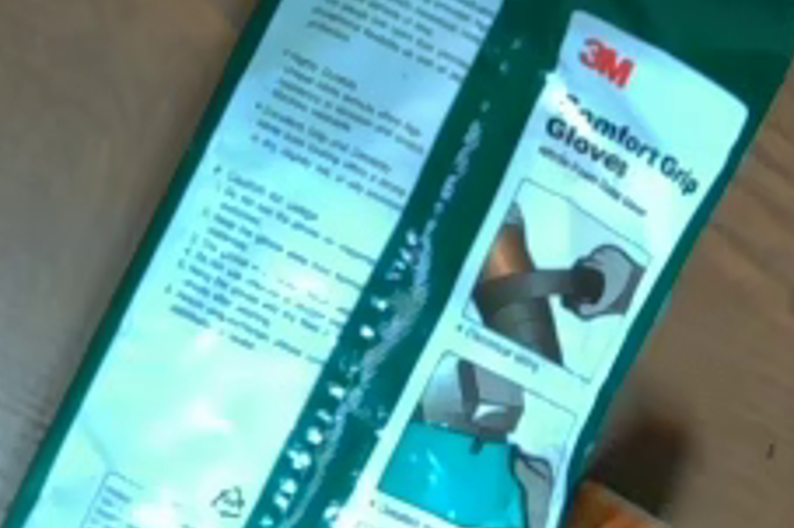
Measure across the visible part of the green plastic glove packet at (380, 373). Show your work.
Actual size: about 12.8 cm
Opposite edges: (137, 256), (578, 469)
Size in pixels = sqrt((578 - 137)^2 + (469 - 256)^2) = 490 px
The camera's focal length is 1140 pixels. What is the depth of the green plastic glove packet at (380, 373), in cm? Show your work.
Distance = focal length * actual size / size in pixels = 1140 * 12.8 / 490 = 29.8 cm
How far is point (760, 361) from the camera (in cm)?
34.4
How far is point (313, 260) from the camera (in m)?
0.28
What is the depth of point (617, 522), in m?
0.30
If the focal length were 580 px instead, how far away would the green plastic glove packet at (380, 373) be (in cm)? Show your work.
Distance = focal length * actual size / size in pixels = 580 * 12.8 / 490 = 15.2 cm
